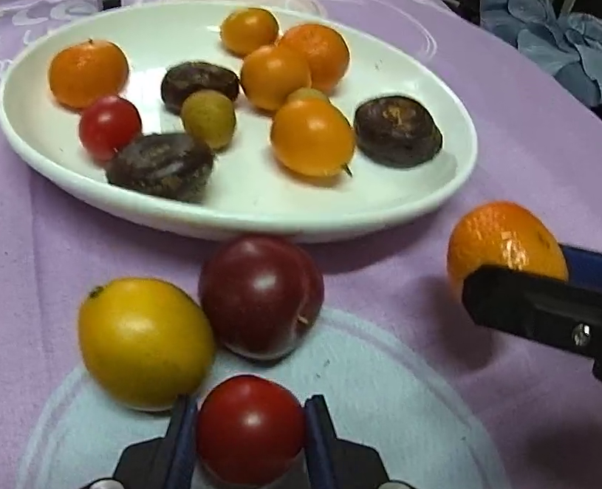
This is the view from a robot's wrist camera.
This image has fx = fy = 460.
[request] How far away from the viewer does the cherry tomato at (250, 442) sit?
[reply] Looks like 10.3 cm.
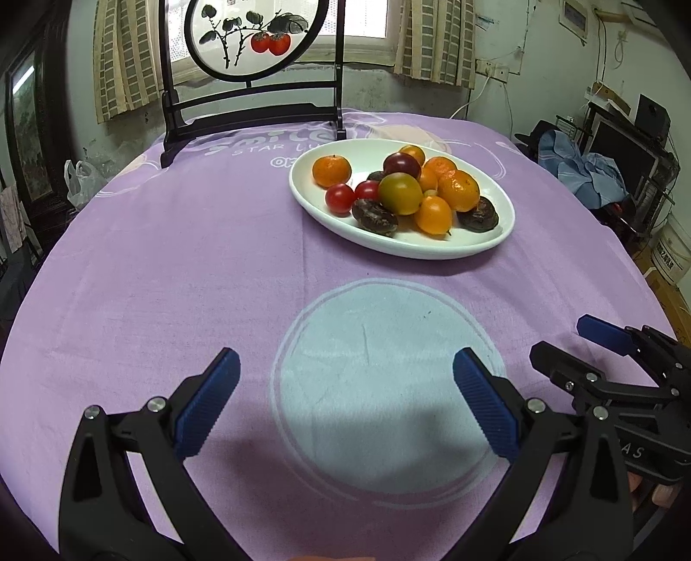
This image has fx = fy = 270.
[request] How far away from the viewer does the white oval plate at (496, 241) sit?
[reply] Looks like 19.8 cm.
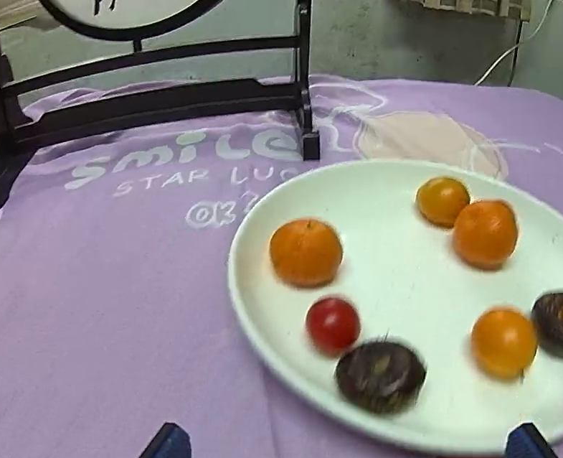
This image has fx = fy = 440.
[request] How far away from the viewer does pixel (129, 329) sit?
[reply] Looks like 25.1 cm.
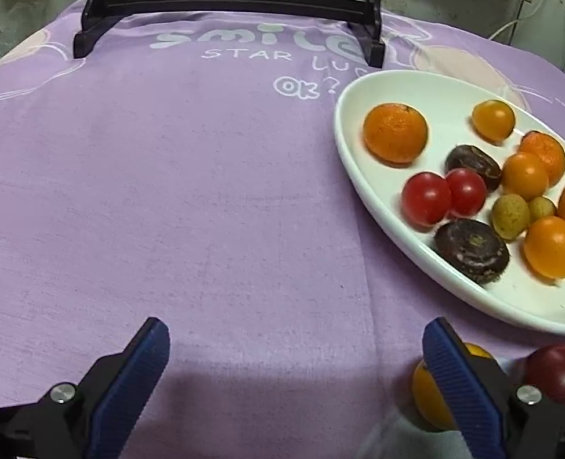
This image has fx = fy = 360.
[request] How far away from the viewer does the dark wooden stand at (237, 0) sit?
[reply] Looks like 35.8 cm.
